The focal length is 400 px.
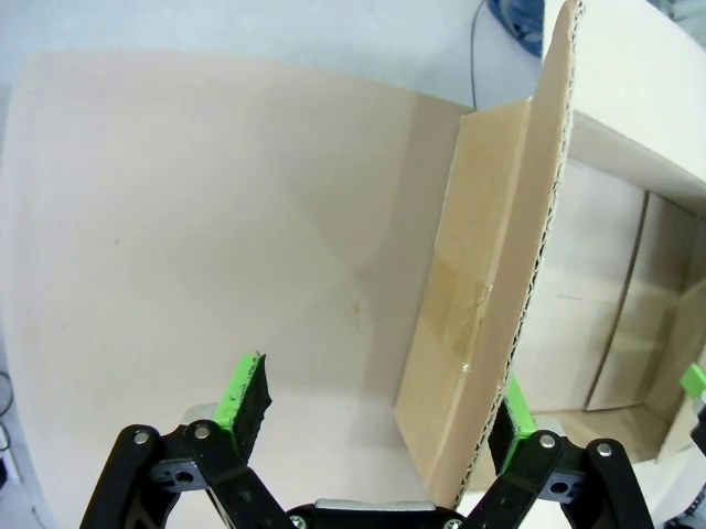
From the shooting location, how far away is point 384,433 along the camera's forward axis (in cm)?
34.7

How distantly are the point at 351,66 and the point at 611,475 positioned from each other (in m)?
0.289

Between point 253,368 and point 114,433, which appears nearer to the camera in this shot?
point 253,368

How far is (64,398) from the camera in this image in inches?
11.40

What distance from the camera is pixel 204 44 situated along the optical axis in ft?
0.818

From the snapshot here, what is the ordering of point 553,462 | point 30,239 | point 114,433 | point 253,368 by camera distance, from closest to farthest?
1. point 553,462
2. point 253,368
3. point 30,239
4. point 114,433

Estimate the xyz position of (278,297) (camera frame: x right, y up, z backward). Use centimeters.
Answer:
(-5.7, -2.0, -30.1)

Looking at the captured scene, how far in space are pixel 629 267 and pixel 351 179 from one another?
294mm

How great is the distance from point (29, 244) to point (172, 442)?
28.5cm

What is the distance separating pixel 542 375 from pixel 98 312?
0.403 meters

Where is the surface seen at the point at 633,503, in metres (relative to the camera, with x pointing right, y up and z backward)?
(0.065, -0.054, -0.065)

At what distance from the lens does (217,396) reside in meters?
0.312

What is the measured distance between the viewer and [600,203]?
31.8 centimetres

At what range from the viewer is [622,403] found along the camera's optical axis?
1.247 feet

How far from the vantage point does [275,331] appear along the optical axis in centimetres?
30.8

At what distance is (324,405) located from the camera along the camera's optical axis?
33.0 cm

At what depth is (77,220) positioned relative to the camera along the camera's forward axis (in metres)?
0.261

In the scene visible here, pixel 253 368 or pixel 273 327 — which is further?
pixel 273 327

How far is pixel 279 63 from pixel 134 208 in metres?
0.153

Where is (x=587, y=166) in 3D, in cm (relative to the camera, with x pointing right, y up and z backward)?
(21.0, 9.3, -30.8)

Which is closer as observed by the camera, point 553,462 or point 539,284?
point 553,462

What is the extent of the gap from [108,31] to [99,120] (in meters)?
0.075

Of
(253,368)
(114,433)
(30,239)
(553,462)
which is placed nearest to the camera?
(553,462)
